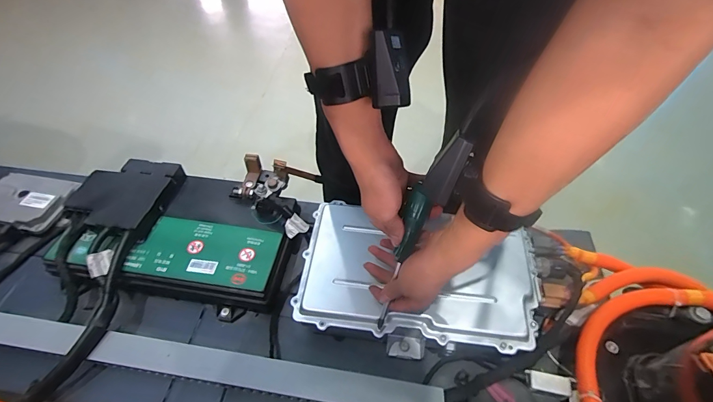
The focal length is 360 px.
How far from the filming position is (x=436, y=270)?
37.0 cm

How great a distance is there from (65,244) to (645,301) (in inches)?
33.00

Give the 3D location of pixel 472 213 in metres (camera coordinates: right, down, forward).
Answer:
(0.108, 0.011, 0.336)

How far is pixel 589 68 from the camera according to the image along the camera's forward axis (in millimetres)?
232

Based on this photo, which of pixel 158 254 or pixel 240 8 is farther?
pixel 240 8

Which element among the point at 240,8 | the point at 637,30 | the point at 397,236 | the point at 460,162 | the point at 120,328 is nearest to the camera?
the point at 637,30

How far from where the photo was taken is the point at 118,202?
1.896 ft

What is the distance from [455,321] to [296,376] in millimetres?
219

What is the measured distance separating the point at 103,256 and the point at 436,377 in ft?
1.666

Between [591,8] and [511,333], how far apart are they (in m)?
0.372

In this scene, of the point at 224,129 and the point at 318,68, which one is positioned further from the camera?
the point at 224,129

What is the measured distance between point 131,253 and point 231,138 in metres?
0.748

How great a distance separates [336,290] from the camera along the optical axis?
0.497m

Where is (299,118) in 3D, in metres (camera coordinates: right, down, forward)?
(-0.205, -0.296, 1.310)

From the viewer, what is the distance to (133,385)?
0.499 m

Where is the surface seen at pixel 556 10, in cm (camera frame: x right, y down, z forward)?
(22.5, -21.5, 40.8)

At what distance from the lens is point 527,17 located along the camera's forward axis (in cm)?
41.7

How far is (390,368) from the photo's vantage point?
1.666ft

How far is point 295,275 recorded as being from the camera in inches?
23.21

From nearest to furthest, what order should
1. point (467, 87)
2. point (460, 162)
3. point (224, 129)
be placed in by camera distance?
point (460, 162), point (467, 87), point (224, 129)

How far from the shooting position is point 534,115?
0.267 meters

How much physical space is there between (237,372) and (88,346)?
7.90 inches

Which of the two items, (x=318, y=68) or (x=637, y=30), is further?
(x=318, y=68)
